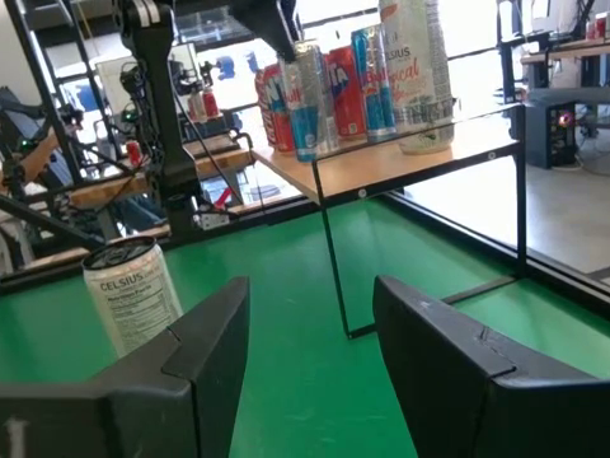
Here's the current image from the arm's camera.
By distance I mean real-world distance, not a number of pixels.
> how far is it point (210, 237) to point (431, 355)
Around 0.765 meters
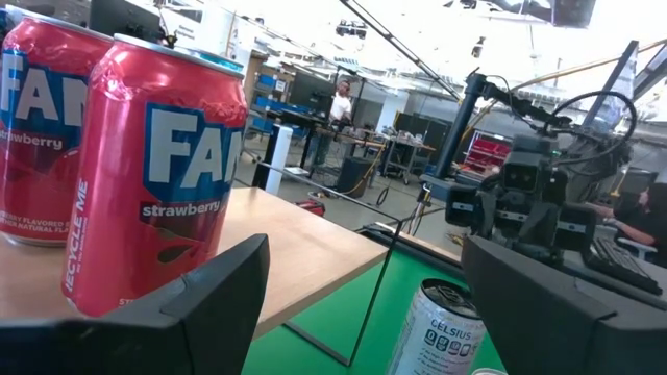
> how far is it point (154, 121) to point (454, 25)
Around 4.621 meters
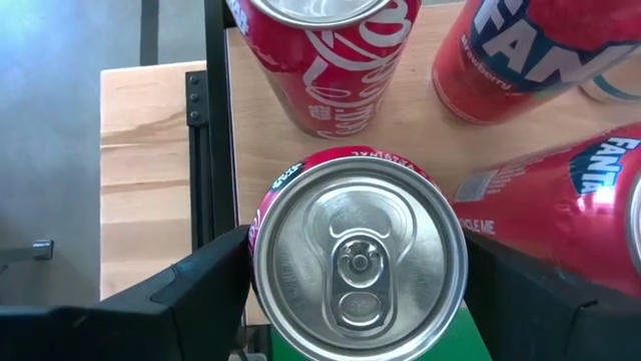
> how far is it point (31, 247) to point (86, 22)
Around 0.929 meters
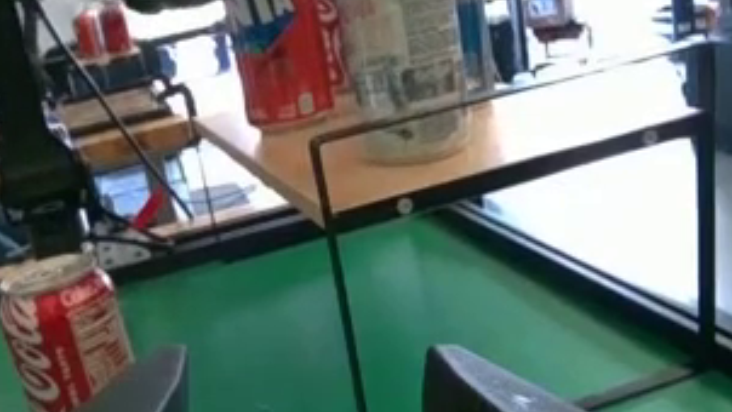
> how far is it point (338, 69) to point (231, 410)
Around 0.256 meters
